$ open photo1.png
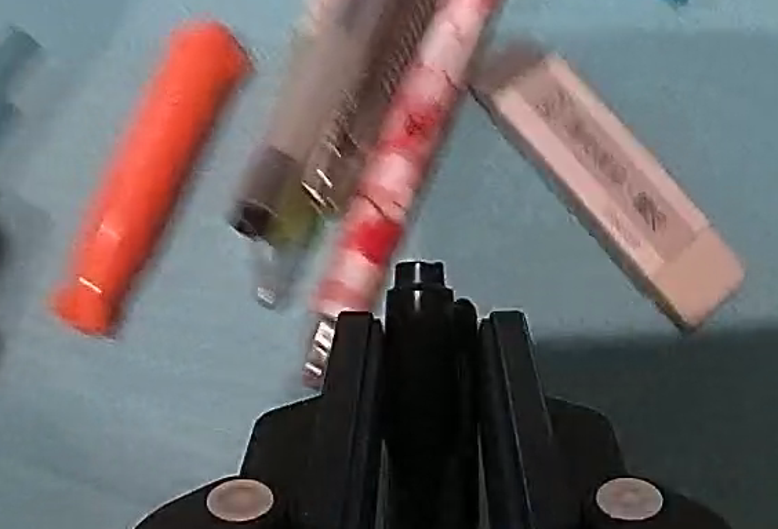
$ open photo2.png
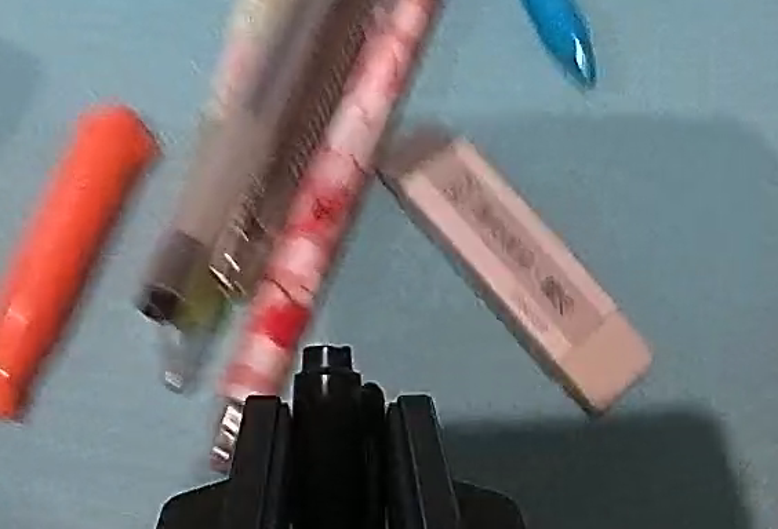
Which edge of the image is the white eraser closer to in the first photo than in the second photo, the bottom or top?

Top.

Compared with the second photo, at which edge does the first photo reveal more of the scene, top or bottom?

Bottom.

